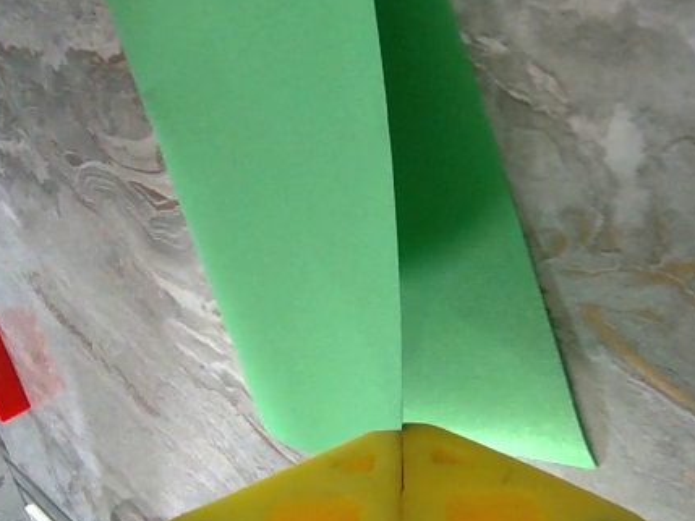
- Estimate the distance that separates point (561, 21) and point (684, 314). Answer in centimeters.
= 4.4
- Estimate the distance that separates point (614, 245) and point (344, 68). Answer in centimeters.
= 5.5
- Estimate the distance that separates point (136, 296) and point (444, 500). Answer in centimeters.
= 18.2
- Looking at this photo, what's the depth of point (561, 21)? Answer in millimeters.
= 80
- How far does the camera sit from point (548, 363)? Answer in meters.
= 0.105
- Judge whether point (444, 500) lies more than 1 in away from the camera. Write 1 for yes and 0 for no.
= 1
